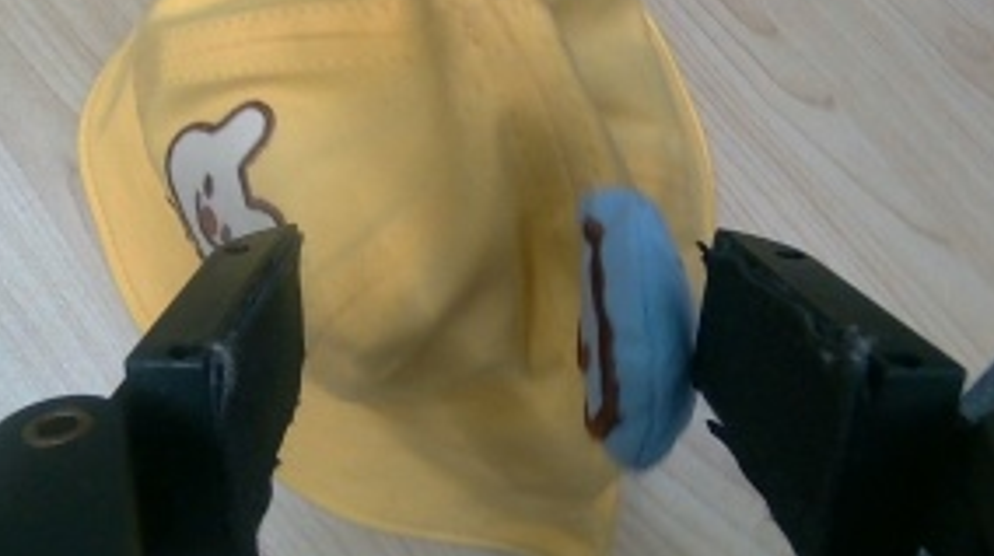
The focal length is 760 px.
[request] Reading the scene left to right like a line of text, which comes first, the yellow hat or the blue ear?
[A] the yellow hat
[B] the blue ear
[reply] A
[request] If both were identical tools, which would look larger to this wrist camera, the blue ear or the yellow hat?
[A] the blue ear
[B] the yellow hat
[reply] A
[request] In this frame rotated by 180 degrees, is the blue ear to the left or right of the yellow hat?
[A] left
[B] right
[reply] A
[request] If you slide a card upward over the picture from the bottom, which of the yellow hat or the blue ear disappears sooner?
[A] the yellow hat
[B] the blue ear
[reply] B
